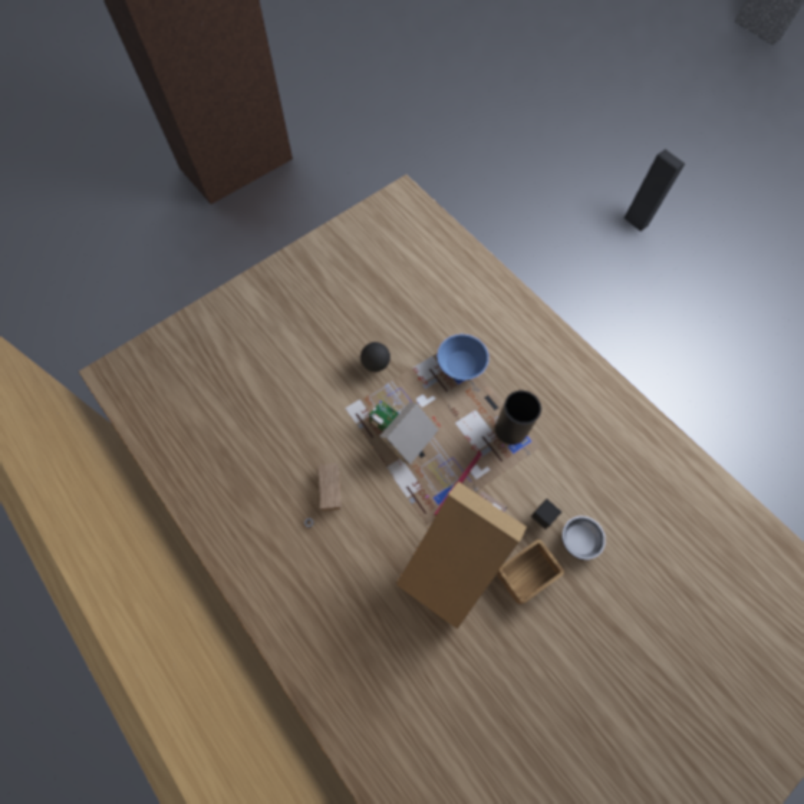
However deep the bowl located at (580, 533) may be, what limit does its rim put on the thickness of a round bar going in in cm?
7.5 centimetres.
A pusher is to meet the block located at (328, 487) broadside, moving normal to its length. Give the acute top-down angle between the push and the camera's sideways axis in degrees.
7 deg.
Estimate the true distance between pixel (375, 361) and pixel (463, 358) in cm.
20.3 centimetres.
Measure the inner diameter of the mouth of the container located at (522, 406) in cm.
6.7 centimetres.
